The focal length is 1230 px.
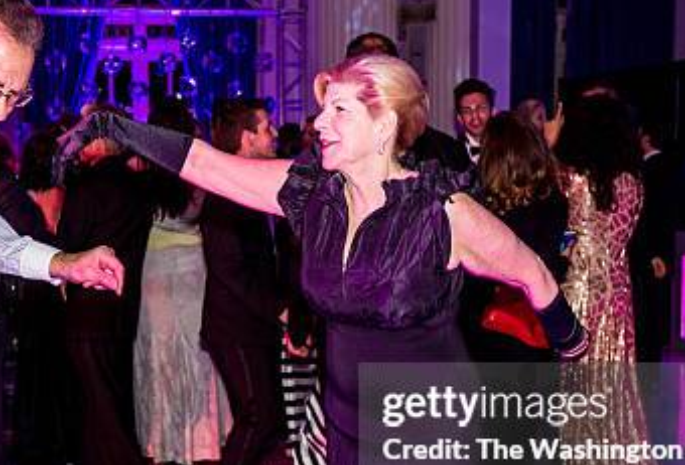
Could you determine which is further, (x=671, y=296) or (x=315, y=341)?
(x=671, y=296)

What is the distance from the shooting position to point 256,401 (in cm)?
439

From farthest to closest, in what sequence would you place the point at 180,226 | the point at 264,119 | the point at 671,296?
1. the point at 671,296
2. the point at 180,226
3. the point at 264,119

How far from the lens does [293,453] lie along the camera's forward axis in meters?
5.55

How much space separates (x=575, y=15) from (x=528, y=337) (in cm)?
1071

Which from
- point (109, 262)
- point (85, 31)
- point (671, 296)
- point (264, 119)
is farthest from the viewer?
point (85, 31)

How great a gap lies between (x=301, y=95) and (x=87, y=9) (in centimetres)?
245

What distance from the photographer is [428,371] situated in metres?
2.66

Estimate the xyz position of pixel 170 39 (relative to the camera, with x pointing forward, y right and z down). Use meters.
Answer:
(14.31, -2.00, -2.25)

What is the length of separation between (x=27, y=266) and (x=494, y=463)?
8.26 feet

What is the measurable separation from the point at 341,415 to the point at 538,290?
1.70ft

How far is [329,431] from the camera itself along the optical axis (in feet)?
9.07

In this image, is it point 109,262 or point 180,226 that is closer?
point 109,262

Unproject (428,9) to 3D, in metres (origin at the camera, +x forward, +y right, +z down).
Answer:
(10.93, 0.74, -1.95)

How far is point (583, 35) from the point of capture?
14.0m

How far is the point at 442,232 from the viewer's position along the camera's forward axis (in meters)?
2.61

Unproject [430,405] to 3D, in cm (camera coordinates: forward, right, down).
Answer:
(264, 19, 37)

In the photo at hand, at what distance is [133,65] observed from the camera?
13.0 m

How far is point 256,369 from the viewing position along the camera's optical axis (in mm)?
4426

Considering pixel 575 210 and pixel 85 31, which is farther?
pixel 85 31

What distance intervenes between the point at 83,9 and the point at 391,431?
10339 mm

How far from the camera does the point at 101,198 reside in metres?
4.90

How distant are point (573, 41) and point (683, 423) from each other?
8155 mm
